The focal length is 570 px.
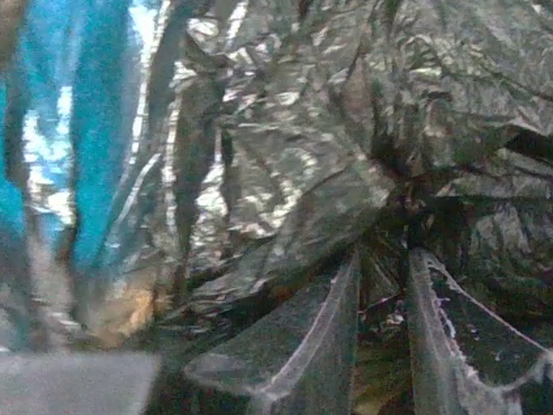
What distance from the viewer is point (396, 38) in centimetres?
12.7

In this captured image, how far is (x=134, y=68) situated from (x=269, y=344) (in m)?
0.07

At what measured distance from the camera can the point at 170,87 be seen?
0.411 ft

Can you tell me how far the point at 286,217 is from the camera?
12.3 cm

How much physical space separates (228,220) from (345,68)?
43mm

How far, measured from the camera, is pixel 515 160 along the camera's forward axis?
126mm

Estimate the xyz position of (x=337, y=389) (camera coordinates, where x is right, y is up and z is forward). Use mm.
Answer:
(11, -32, 101)

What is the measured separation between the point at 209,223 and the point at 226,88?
0.096ft

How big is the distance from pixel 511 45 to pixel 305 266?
69 millimetres

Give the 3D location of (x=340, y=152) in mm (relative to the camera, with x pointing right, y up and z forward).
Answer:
(14, 12, 124)

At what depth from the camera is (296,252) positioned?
124mm

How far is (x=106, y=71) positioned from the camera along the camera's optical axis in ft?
0.42

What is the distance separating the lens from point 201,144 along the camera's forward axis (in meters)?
0.12

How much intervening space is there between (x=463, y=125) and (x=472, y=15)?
26mm

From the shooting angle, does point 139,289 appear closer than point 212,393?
No

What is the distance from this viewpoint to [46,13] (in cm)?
12.8

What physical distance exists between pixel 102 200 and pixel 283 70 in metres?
0.05

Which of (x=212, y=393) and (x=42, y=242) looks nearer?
(x=212, y=393)

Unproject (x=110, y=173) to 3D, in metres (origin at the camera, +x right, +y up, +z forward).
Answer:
(-0.034, 0.007, 0.129)

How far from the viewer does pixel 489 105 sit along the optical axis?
0.12 metres
